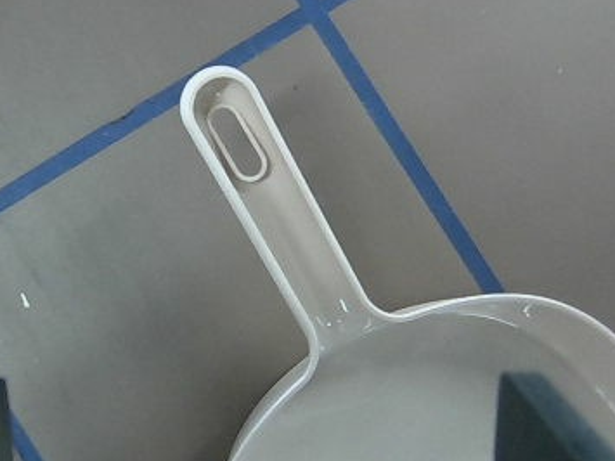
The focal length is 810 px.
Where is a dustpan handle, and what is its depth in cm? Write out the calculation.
Location: (233, 127)
Edges: (202, 71), (352, 337)
Span in the image = sqrt((352 - 202)**2 + (337 - 71)**2) = 305 px
Real span ~ 14.9 cm
Distance from the camera = focal length * real span / span in the image = 810 * 14.9 / 305 = 39.6 cm
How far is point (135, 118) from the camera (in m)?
0.40
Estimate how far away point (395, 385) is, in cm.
39.5
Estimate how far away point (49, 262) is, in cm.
39.8
